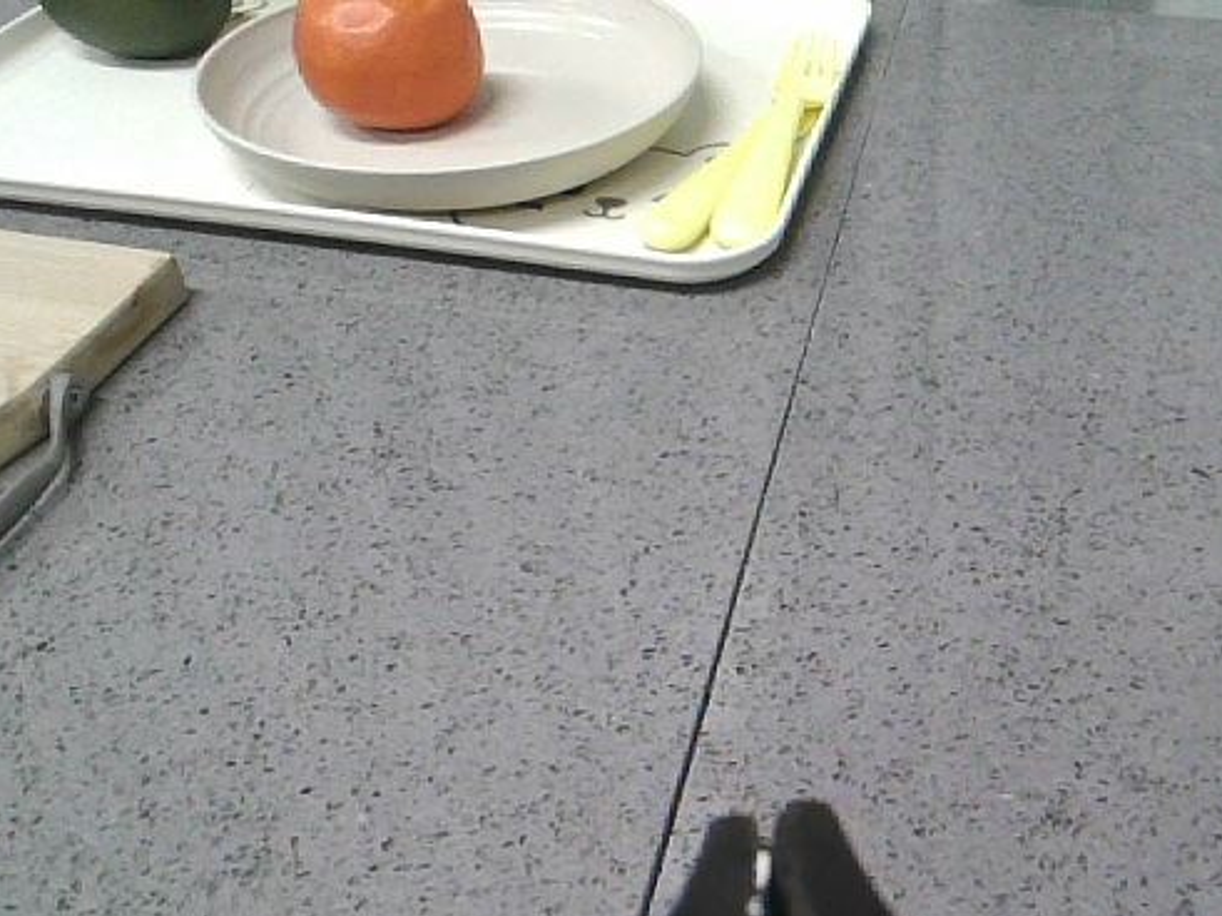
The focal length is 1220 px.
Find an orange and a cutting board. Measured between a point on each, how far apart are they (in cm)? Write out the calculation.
Orange: at (391, 63), depth ≈ 46.4 cm
Cutting board: at (60, 304), depth ≈ 39.2 cm
Offset in the image plane ≈ 13.5 cm
Depth offset = 46.4 - 39.2 = 7.2 cm
Straight-line distance = √(offset in the image plane² + depth offset²) = √(13.5² + 7.2²) = 15.3 cm
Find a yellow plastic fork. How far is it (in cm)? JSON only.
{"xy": [807, 80], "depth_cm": 52.6}
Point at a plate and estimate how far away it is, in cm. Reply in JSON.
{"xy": [586, 75], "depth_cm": 55.4}
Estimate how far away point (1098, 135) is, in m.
0.518
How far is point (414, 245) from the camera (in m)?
0.438
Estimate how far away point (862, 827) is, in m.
0.273
